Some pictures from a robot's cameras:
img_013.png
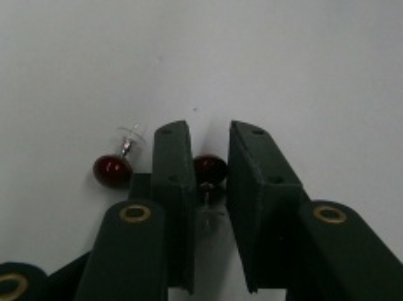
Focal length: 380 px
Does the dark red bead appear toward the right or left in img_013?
left

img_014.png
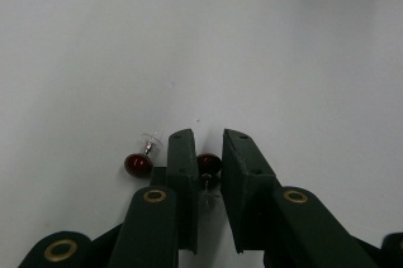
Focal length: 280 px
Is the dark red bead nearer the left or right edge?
left

